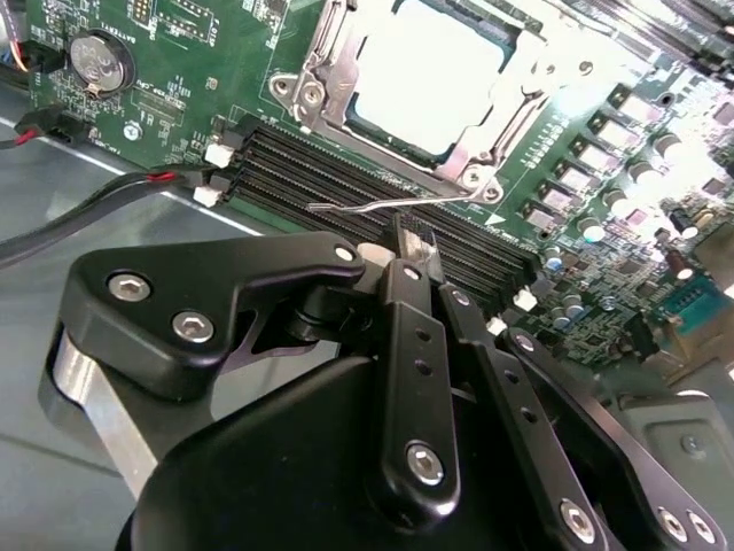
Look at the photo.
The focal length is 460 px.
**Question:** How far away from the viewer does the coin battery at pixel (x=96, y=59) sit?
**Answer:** 17 cm or so.

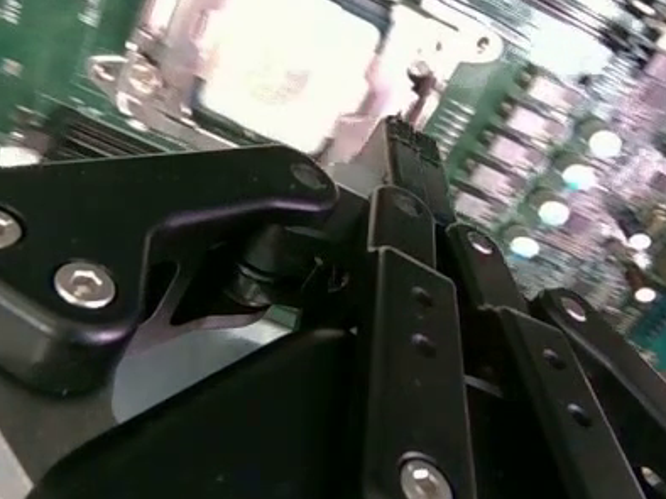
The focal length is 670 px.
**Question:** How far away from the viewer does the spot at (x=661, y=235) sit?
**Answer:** 22 cm or so.

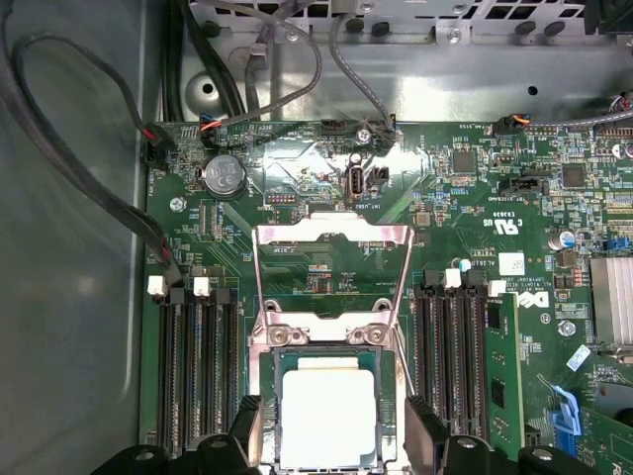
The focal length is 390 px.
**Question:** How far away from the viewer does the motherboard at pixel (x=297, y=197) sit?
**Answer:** 20 cm or so.

